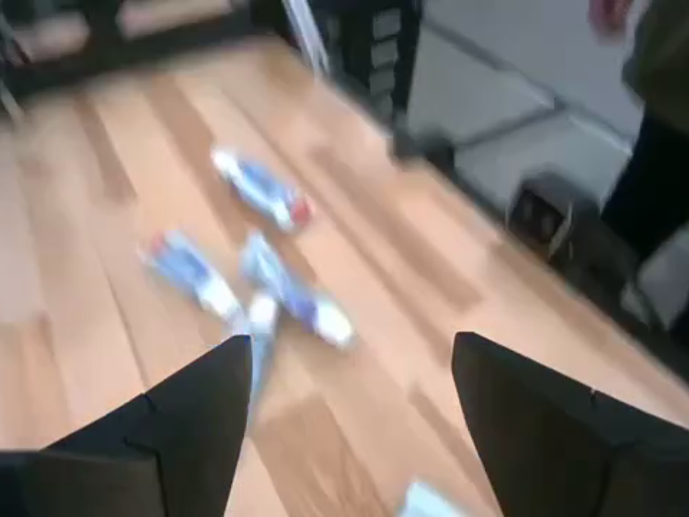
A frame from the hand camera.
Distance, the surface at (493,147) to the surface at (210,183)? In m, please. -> ~1.539 metres
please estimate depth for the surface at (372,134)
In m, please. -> ~0.449 metres
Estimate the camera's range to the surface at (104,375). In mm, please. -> ~280 millimetres
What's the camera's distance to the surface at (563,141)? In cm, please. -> ~177.6 centimetres
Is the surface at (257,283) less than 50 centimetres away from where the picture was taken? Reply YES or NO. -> YES
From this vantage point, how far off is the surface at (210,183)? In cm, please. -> ~39.9 centimetres
